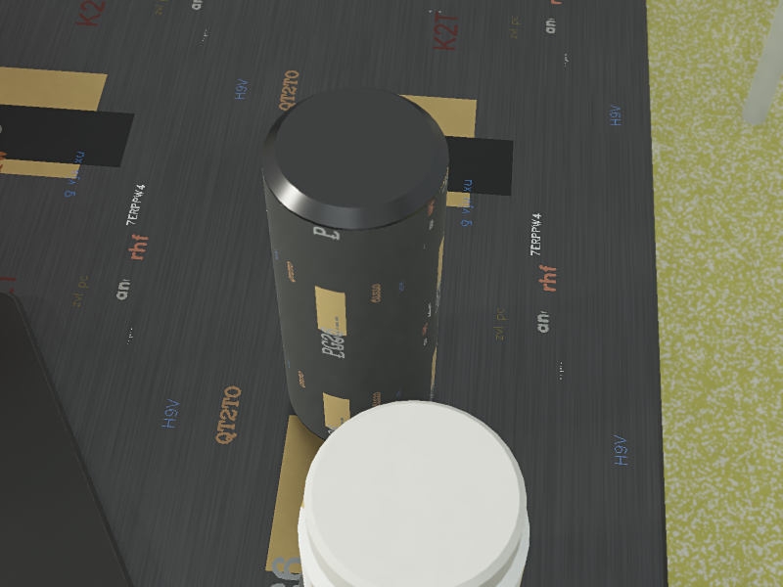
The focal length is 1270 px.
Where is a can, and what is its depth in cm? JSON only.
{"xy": [356, 249], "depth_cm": 35.1}
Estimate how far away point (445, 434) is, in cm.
33.1
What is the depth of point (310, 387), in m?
0.423
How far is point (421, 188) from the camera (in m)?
0.348
